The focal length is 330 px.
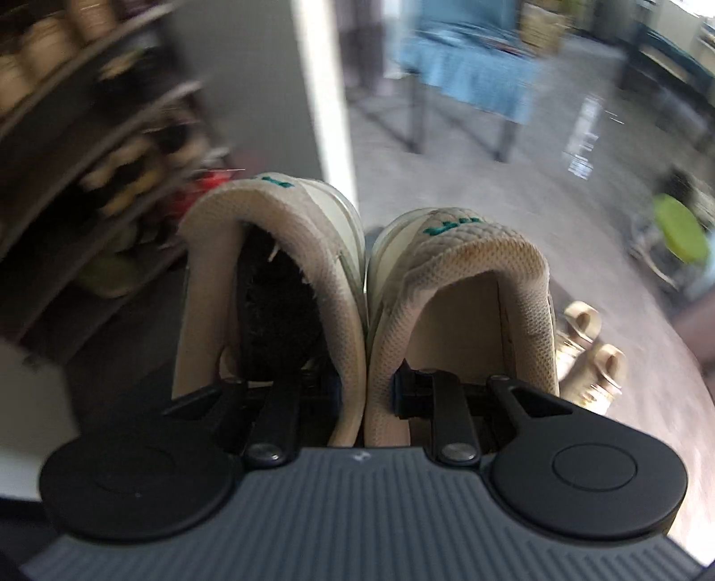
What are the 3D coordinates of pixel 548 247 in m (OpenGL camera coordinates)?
(0.607, 0.165, -0.983)

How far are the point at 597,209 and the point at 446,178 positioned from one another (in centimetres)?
64.2

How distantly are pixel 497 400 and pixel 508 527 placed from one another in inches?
1.70

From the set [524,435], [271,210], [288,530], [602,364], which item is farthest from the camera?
[602,364]

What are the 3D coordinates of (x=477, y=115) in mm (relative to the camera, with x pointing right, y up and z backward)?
(532, 862, -1356)

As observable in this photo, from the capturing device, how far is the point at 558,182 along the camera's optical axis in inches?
44.64

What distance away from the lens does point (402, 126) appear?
131.4 centimetres

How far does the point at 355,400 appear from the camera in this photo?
0.333 feet

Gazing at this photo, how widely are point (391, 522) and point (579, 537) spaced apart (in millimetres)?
31

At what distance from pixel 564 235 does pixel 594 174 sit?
1.651 ft

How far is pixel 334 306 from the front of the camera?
0.10 meters

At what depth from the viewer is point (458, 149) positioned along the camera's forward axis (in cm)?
122.5

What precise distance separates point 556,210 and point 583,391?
0.67m

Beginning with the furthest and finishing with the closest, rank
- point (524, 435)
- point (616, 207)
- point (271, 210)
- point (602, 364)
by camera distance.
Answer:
point (616, 207) > point (602, 364) > point (271, 210) > point (524, 435)

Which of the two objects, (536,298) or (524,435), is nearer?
(524,435)

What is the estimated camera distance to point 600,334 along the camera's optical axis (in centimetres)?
82.7

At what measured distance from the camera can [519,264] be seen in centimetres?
9.2

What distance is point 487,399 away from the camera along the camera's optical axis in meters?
0.09

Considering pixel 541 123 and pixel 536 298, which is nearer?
pixel 536 298

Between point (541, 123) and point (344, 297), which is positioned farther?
point (541, 123)

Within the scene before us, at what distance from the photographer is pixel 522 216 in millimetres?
1050

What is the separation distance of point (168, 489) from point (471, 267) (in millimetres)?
91

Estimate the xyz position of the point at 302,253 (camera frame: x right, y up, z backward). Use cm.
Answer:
(-1.8, 1.2, -9.2)
